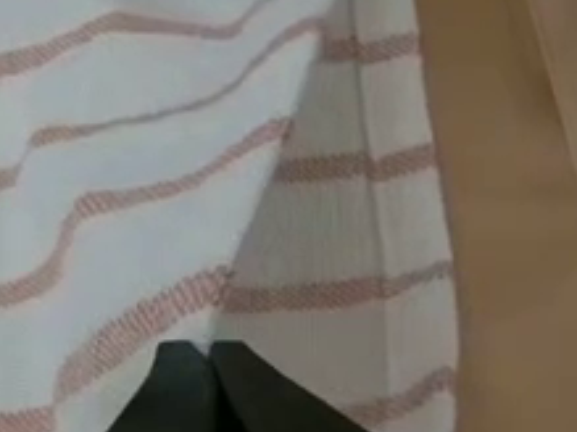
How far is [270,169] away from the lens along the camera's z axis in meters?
0.203

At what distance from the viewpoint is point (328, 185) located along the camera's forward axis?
0.203 m

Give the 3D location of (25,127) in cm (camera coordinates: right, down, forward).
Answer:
(-6.7, -2.3, 21.1)

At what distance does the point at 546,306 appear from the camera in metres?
0.188

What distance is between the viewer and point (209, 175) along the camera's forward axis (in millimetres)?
203

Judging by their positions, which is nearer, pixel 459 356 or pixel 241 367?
pixel 241 367

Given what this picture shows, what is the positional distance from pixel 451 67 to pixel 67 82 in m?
0.095

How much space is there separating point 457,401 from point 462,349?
0.44 inches

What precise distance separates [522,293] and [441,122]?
0.045 metres

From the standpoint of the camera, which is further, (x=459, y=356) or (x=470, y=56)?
(x=470, y=56)

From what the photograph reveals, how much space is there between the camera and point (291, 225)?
19.8cm

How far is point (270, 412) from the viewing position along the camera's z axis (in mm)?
84

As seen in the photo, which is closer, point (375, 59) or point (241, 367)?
point (241, 367)

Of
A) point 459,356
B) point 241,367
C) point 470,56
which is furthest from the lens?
point 470,56

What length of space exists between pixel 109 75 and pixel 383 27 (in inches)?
2.75

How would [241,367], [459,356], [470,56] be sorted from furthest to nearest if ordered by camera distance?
[470,56], [459,356], [241,367]

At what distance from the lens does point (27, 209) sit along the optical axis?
0.659ft

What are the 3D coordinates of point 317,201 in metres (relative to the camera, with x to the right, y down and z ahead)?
(0.006, -0.003, 0.201)

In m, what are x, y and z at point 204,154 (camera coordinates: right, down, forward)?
(-0.021, -0.015, 0.206)

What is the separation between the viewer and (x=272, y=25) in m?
0.224

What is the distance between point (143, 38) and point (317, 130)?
0.176ft

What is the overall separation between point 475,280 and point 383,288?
1.9 centimetres

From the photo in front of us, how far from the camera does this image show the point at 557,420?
178mm
